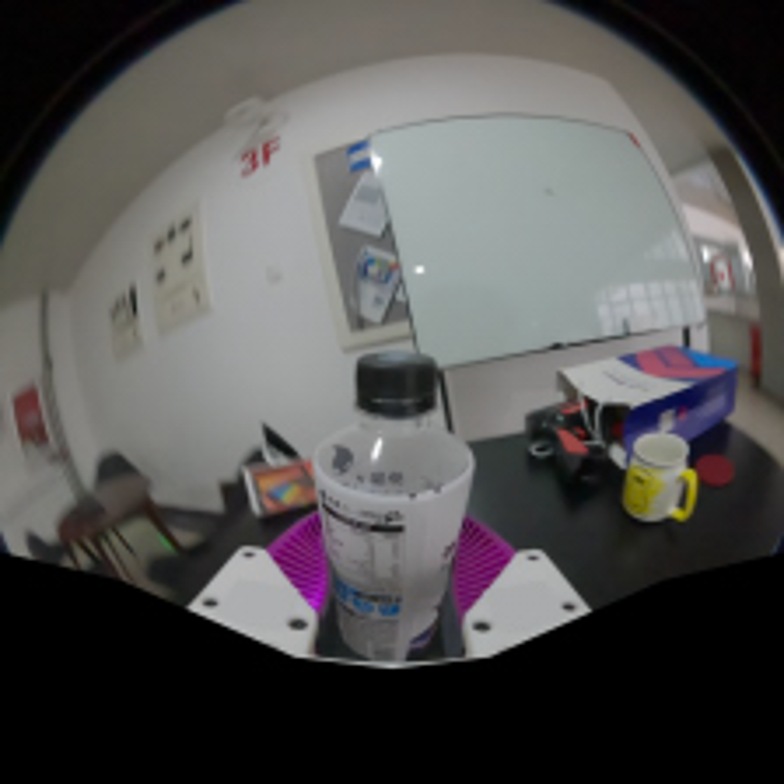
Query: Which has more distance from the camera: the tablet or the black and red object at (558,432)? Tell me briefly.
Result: It's the tablet.
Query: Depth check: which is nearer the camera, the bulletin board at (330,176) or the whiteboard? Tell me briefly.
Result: The whiteboard, I think.
